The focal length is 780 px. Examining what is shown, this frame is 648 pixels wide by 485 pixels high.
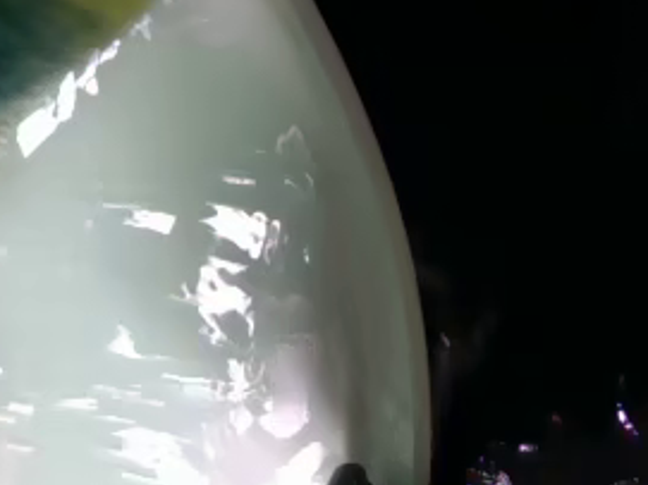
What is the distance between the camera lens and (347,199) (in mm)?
92

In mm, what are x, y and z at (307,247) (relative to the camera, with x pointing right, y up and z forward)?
(-2, -1, 95)

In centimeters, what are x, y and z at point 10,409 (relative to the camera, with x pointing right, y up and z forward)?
(-4.3, -2.3, 11.0)

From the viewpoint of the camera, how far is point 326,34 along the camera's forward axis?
3.41 inches

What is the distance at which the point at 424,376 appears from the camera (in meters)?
0.093

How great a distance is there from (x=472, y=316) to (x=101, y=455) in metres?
0.055

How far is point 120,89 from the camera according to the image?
94mm

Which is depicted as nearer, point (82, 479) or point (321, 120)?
point (321, 120)

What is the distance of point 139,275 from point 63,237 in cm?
1.1

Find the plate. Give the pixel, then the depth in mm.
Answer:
(154, 414), 106 mm

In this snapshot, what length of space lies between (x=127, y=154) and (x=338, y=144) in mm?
26

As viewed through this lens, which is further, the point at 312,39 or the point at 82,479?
the point at 82,479

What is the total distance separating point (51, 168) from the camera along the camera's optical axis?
0.099 metres

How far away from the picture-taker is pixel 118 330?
0.104 m

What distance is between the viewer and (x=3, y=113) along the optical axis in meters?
0.097

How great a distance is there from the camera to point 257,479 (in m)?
0.106
